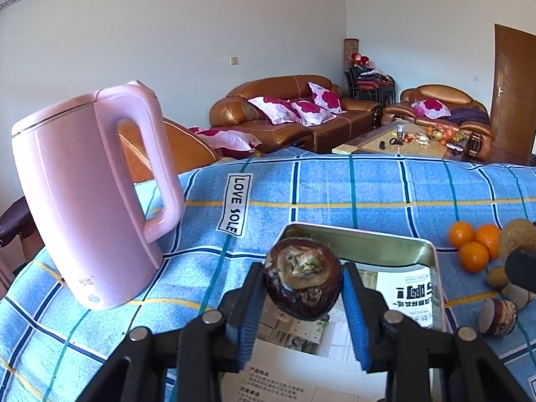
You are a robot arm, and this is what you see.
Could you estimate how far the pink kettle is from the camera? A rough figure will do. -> about 0.17 m
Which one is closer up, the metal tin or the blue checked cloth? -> the metal tin
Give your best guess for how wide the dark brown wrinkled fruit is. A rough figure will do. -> about 0.03 m
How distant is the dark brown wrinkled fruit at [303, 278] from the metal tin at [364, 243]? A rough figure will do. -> about 0.15 m
